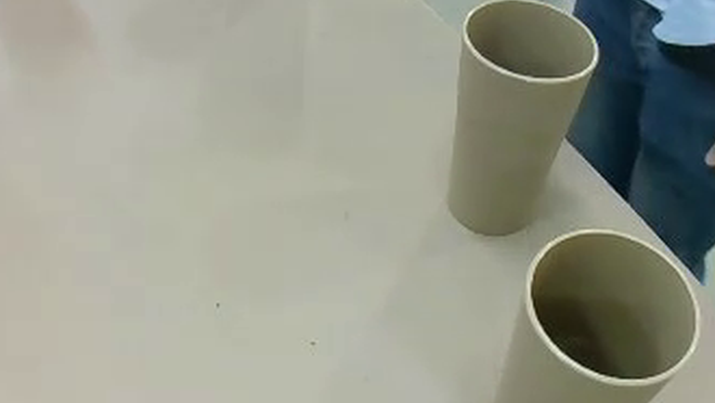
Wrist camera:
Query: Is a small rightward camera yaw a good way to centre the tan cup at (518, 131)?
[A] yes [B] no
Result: [A] yes
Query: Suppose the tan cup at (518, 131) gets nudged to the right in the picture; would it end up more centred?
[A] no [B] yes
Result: [A] no
